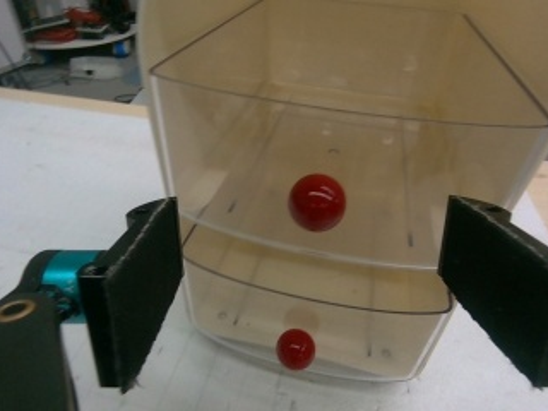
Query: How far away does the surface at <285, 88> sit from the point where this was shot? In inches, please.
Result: 11.7
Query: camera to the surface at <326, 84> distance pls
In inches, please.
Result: 11.5
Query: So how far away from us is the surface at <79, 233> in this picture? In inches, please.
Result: 11.4
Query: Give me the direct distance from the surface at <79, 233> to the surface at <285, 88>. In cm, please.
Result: 19.9
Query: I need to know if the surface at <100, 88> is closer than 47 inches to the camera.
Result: Nope
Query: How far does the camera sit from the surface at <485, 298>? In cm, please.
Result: 8.5
